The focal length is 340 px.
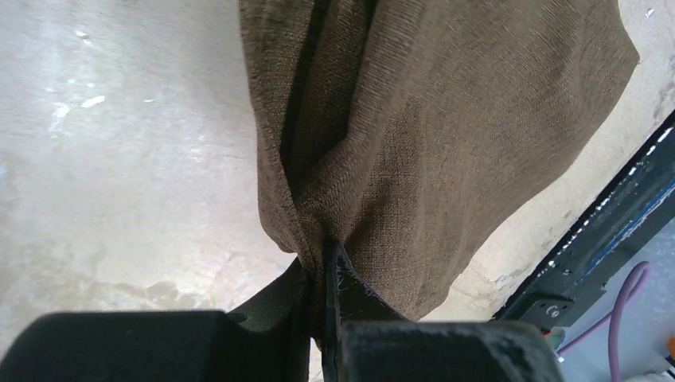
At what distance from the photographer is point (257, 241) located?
0.737 ft

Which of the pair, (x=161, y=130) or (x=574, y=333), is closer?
(x=161, y=130)

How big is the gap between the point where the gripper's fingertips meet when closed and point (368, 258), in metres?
0.034

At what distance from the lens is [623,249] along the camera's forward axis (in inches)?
14.07

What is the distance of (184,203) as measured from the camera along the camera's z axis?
0.194 meters

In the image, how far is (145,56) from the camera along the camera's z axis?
0.490 ft

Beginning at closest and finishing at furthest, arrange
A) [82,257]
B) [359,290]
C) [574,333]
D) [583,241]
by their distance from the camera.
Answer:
[359,290]
[82,257]
[583,241]
[574,333]

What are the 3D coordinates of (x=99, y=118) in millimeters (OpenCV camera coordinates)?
(-113, -35, 158)

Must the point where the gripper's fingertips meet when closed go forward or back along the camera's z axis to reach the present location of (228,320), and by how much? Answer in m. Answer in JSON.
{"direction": "back", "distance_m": 0.110}

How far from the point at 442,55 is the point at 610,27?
0.115 meters

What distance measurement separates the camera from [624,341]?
20.11 inches

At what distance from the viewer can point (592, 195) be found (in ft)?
0.988

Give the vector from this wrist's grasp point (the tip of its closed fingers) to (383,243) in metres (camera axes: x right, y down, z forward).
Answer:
(0.029, 0.001, 0.028)

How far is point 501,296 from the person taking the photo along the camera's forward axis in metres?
0.356

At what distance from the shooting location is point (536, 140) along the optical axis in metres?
0.234

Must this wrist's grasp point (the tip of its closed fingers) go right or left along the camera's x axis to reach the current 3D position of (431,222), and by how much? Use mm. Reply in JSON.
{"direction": "right", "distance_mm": 63}

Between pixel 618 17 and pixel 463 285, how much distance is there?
0.231 metres

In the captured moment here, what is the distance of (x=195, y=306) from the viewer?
0.241m

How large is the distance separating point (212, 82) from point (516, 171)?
0.688 feet

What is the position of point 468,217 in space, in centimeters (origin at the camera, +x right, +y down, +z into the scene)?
(9.2, 1.7, 25.1)

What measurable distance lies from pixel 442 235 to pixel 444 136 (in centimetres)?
6.7

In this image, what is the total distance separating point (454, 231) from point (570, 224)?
0.154 meters

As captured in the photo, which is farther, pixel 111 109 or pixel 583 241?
pixel 583 241

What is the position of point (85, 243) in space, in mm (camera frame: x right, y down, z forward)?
(-145, 28, 191)

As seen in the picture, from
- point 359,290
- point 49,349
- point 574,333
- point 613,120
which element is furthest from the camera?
point 574,333

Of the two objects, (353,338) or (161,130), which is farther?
(161,130)

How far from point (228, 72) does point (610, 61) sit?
0.770ft
